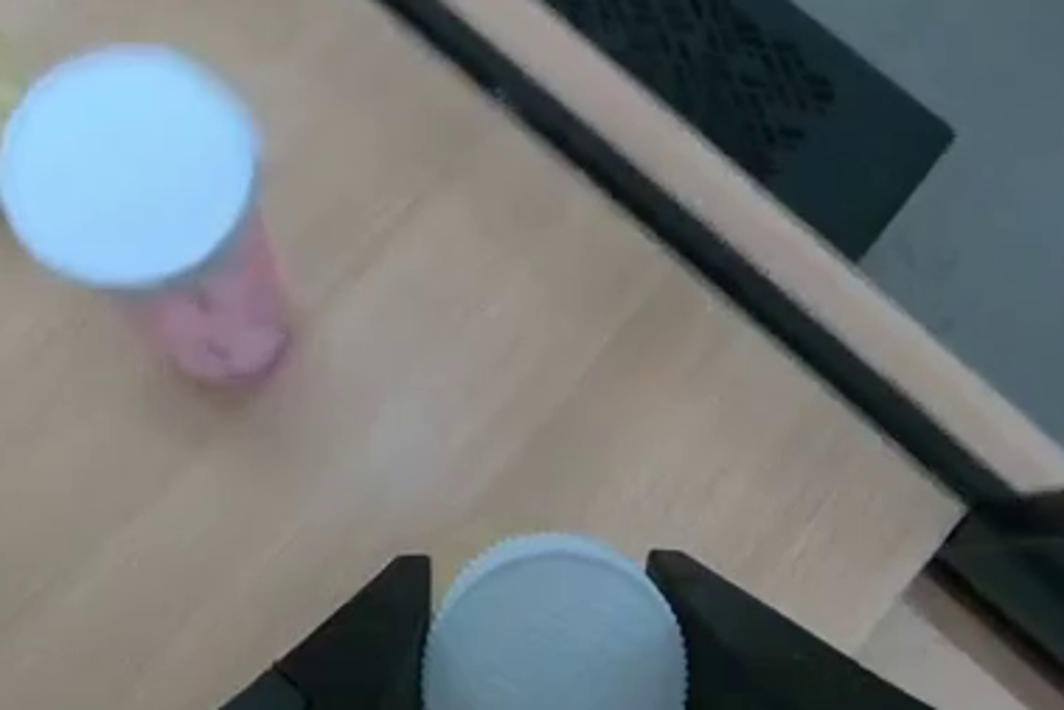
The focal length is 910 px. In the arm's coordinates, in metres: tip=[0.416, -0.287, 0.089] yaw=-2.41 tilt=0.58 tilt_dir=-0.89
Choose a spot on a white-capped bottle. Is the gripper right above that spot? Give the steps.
White-capped bottle: pixel (551, 674)
Where the gripper would land: (539, 592)
Error right in the picture ~ -0.002 m
Error up in the picture ~ -0.009 m
Picture right, in the arm's axes = (cos(yaw), sin(yaw)) = (cos(-2.41), sin(-2.41)) = (-0.744, -0.668)
Picture up, in the arm's axes = (-sin(yaw), cos(yaw)) = (0.668, -0.744)
Move = error right * picture right + error up * picture up = -0.002 * (-0.744, -0.668) + (-0.009) * (0.668, -0.744) = (-0.005, 0.008) m
Goal = tip + move = (0.416, -0.287) + (-0.005, 0.008) = (0.411, -0.279) m
Distance to move = sqrt((-0.005)**2 + 0.008**2) = 0.009 m
Lined up (within 0.02 m)? 0.009 < 0.02, so yes
